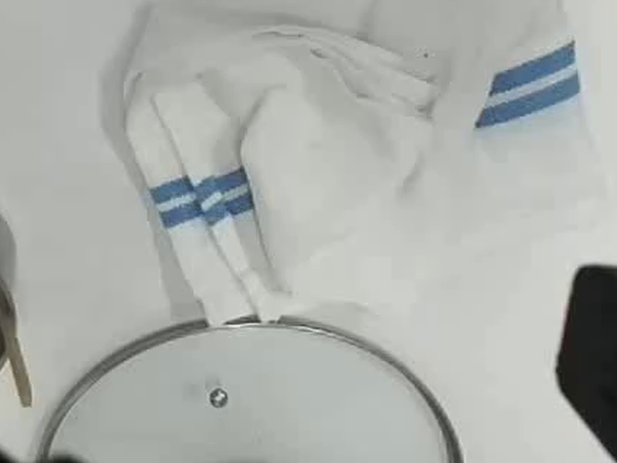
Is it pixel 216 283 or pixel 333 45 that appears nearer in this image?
pixel 333 45

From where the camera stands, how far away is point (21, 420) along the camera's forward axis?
611 millimetres

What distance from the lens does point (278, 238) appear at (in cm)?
54.3

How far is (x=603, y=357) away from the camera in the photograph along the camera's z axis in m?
0.165

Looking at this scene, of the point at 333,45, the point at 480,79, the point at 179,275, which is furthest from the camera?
the point at 179,275

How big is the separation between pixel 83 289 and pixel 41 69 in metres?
0.130

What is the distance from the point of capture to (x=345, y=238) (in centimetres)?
54.4

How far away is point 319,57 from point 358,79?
0.020m

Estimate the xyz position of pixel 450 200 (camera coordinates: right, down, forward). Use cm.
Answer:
(6.7, -1.6, 55.3)

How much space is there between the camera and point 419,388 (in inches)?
24.80

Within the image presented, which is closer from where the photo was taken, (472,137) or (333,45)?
(333,45)

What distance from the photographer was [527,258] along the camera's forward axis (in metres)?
0.602

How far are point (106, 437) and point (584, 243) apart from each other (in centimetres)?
28.0

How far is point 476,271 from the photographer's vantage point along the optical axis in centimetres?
60.2

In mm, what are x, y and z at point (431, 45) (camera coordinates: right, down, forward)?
(54, -85, 508)

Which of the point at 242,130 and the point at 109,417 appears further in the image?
the point at 109,417

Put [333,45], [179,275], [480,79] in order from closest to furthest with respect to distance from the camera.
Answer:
[333,45]
[480,79]
[179,275]

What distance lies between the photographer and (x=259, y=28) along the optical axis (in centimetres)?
49.1

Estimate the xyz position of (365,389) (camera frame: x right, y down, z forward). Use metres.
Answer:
(0.030, 0.088, 0.628)

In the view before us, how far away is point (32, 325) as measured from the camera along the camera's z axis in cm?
58.0

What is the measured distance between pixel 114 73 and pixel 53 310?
0.474ft

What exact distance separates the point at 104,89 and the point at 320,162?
11.1cm

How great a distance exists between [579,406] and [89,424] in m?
0.478
